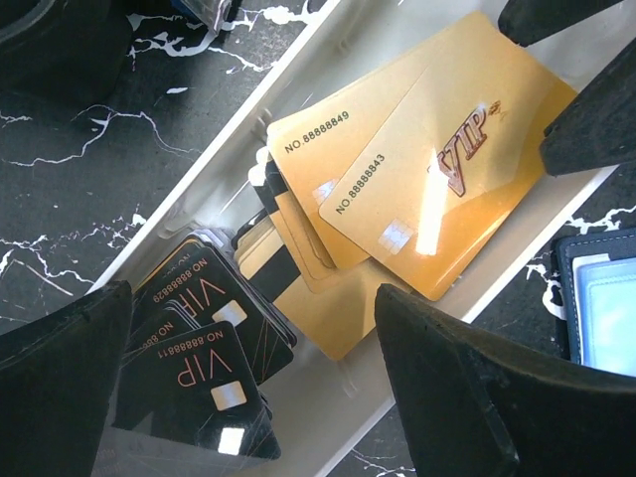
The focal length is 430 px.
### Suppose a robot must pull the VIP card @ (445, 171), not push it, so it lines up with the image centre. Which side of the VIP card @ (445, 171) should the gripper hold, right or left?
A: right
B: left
B

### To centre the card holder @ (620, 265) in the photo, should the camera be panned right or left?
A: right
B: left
A

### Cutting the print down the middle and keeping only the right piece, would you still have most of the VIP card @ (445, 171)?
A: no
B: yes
B

